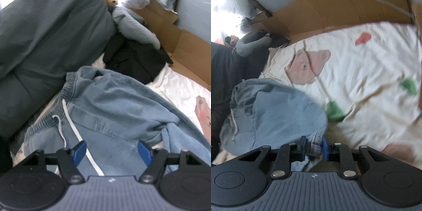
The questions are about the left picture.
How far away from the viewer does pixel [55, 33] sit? ~0.317 meters
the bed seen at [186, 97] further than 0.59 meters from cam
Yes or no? no
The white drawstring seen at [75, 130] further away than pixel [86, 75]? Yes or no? no
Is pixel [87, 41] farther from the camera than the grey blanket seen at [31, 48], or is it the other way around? pixel [87, 41]
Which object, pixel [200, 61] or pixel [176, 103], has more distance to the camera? pixel [200, 61]
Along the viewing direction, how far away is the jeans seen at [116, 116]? ~0.366 meters
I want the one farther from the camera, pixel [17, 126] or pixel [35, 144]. pixel [17, 126]
